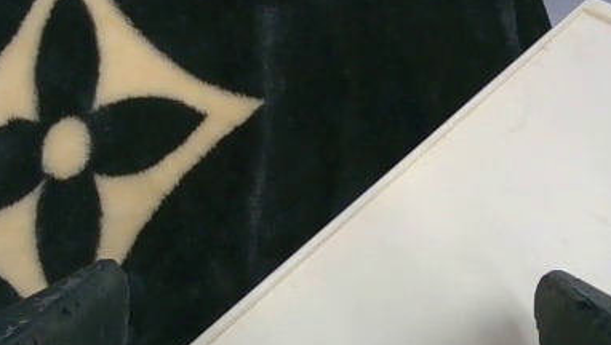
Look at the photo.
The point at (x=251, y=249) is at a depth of 289 millimeters.
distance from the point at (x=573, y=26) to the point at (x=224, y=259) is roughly 161 millimeters
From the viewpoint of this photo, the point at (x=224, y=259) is 288 millimeters away.
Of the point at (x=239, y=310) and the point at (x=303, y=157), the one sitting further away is the point at (x=303, y=157).
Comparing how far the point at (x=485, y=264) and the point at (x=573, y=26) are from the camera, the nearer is the point at (x=485, y=264).
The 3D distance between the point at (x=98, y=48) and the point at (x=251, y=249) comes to 100 millimeters.
